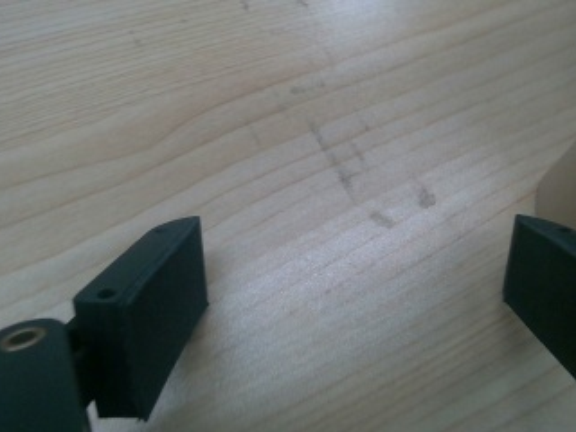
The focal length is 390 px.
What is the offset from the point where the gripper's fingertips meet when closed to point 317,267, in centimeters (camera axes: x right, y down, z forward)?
(-0.9, 0.8, 0.3)

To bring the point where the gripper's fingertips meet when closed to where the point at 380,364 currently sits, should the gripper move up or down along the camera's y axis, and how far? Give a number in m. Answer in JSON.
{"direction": "down", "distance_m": 0.033}

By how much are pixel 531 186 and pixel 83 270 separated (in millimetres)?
143

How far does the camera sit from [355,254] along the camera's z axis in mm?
117

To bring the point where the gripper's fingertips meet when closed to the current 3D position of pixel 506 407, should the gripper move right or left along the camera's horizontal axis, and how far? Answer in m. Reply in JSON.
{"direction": "right", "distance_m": 0.041}

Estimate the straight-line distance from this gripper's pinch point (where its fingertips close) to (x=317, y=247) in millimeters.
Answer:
10

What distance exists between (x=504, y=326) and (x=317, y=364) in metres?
0.056

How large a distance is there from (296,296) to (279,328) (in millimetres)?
10

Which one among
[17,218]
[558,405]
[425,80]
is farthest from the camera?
[425,80]

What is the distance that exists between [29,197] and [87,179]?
0.017m

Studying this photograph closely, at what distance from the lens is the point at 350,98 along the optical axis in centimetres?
14.0

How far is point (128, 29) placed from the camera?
15.2 cm

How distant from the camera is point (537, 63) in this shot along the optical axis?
0.149 meters

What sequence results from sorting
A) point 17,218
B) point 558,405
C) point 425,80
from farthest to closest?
point 425,80
point 17,218
point 558,405

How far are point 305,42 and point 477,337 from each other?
0.395 ft

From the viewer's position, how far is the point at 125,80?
0.142m

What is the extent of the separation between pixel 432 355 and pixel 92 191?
112 millimetres

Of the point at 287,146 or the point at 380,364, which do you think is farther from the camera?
the point at 287,146

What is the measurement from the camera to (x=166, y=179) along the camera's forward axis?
12.7 centimetres

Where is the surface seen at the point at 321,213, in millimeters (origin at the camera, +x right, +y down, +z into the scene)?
(11, -1, 122)

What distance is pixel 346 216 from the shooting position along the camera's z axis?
0.399ft

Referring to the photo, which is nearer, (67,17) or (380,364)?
(380,364)

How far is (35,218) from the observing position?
121mm

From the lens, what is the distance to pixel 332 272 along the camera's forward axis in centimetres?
11.5

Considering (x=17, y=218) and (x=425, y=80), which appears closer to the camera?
(x=17, y=218)

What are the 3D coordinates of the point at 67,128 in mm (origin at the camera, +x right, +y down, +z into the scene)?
(-72, -29, 134)

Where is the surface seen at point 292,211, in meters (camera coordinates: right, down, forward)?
(0.002, -0.001, 0.122)
